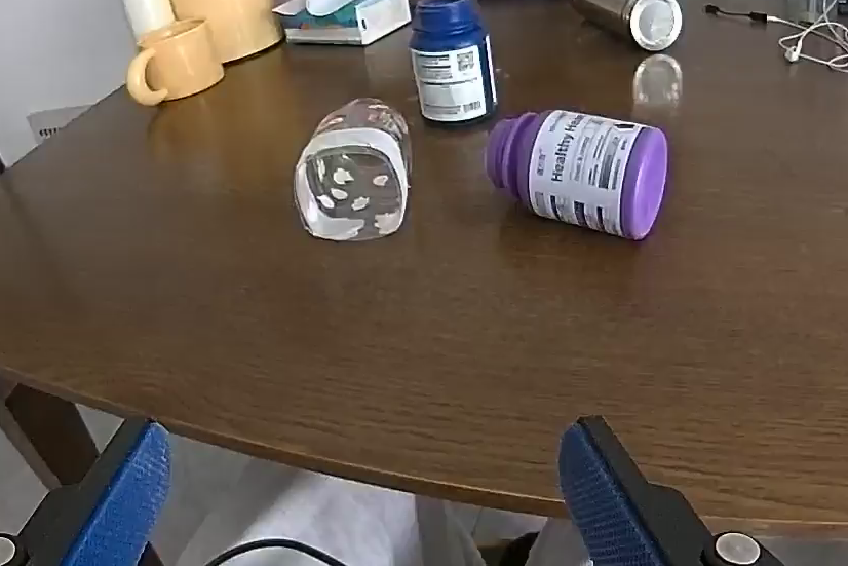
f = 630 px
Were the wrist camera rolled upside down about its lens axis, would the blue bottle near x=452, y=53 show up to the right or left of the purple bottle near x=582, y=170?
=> Right.
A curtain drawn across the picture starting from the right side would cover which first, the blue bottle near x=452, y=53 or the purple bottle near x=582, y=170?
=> The purple bottle.
